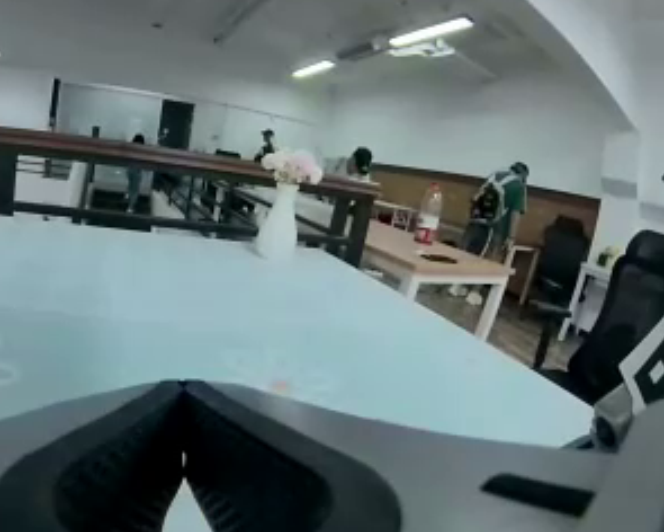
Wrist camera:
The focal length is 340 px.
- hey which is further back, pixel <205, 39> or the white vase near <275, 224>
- pixel <205, 39>
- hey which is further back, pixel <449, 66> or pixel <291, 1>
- pixel <449, 66>
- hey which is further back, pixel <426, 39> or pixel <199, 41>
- pixel <199, 41>
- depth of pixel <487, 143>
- ~4.75 m
